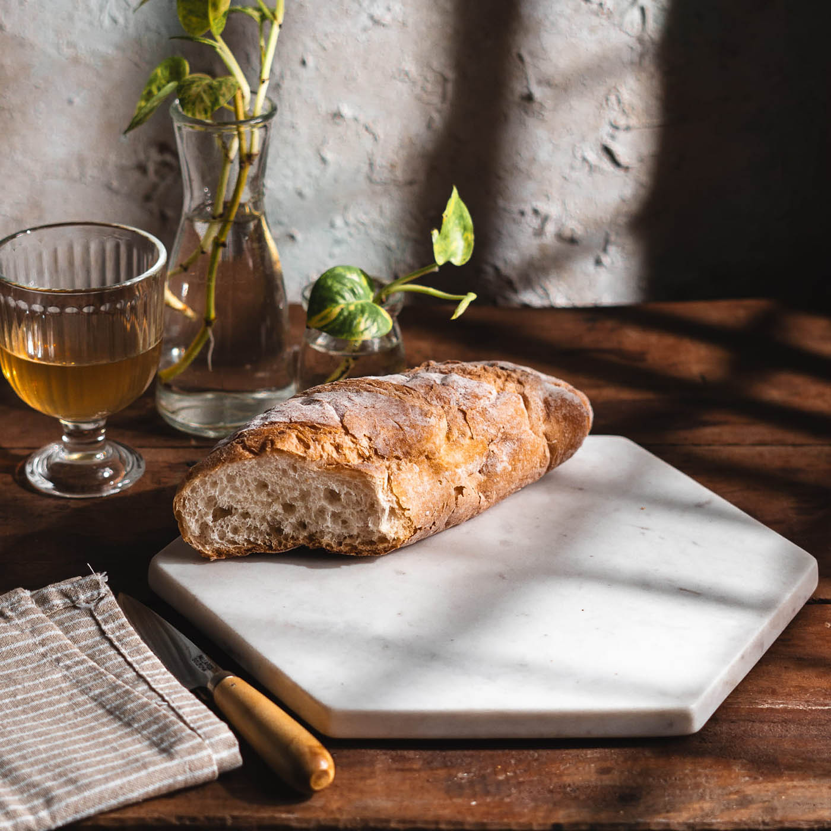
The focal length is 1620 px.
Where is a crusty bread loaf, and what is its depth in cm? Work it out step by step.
Location: (380, 460)
Edge pixels: (177, 513), (589, 407)
Size in the image = √((589 − 177)² + (513 − 407)²) = 425 px
Physical size ≈ 19.4 cm
Distance from the camera = focal length × physical size / size in the image = 1620 × 19.4 / 425 = 73.9 cm
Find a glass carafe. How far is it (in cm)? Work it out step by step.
Location: (224, 284)
Edge pixels: (221, 435), (226, 121)
Size in the image = √((226 − 221)² + (435 − 121)²) = 314 px
Physical size ≈ 16.3 cm
Distance from the camera = focal length × physical size / size in the image = 1620 × 16.3 / 314 = 84.1 cm
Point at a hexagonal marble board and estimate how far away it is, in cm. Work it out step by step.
Location: (513, 611)
Edge pixels: (209, 636), (812, 581)
Size in the image = √((812 − 209)² + (636 − 581)²) = 606 px
Physical size ≈ 26.7 cm
Distance from the camera = focal length × physical size / size in the image = 1620 × 26.7 / 606 = 71.4 cm
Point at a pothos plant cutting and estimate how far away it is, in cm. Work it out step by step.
Location: (367, 295)
Edge pixels: (319, 330), (472, 230)
Size in the image = √((472 − 319)² + (330 − 230)²) = 183 px
Physical size ≈ 9.1 cm
Distance from the camera = focal length × physical size / size in the image = 1620 × 9.1 / 183 = 80.6 cm
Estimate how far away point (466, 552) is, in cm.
75.5
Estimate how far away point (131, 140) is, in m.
0.98
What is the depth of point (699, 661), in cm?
68.9
